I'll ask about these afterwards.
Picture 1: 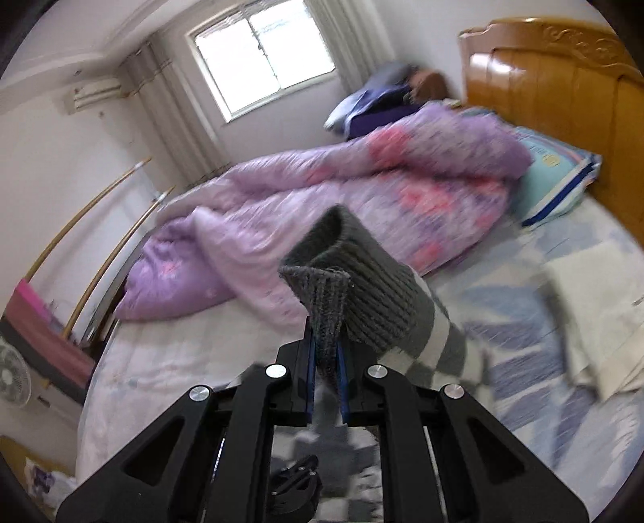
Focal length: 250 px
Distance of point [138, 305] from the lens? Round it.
About 0.78 meters.

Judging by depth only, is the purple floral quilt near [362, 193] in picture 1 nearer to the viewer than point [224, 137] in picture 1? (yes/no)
Yes.

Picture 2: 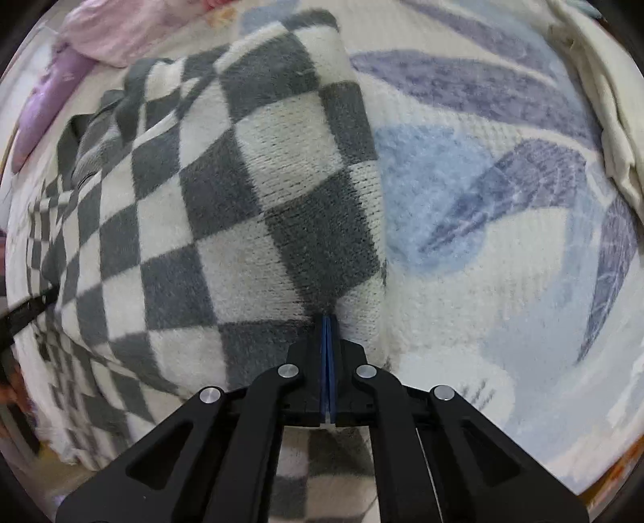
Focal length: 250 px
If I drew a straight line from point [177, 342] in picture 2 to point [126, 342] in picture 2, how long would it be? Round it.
About 0.06 meters.

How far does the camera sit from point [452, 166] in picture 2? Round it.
About 0.13 meters.

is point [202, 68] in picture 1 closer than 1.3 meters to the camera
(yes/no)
No.

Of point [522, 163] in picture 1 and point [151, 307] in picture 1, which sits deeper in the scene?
Point [151, 307] in picture 1.

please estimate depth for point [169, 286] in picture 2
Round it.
About 0.13 meters.

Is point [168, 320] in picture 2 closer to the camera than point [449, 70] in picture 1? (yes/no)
Yes.

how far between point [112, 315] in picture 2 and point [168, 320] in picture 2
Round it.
About 0.07 meters.

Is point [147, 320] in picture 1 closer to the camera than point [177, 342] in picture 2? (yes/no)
No.

